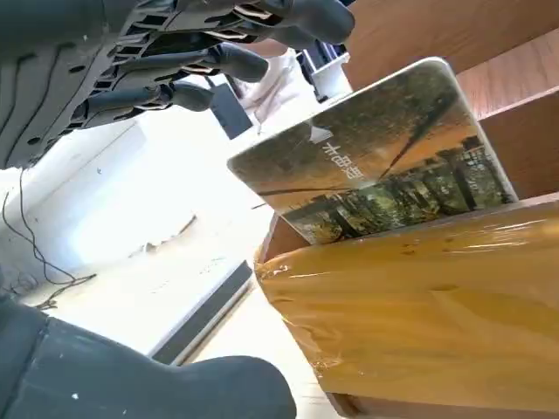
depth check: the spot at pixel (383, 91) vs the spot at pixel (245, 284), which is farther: The spot at pixel (245, 284).
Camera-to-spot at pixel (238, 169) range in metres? 0.093 m.
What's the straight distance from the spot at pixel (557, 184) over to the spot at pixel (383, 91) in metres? 0.063 m.
